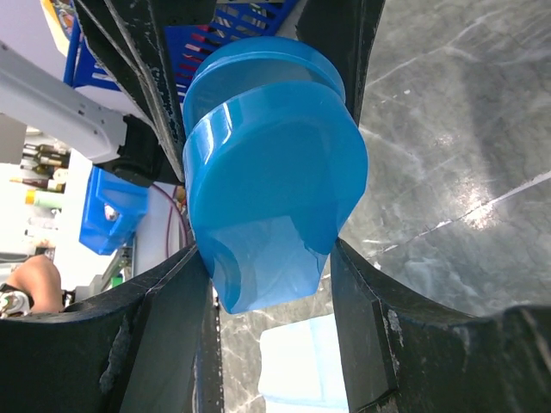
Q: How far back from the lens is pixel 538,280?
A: 16.3 centimetres.
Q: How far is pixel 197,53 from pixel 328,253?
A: 37.9 centimetres.
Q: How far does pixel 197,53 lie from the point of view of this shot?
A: 42.0 centimetres.
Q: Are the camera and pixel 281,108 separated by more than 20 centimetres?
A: No.
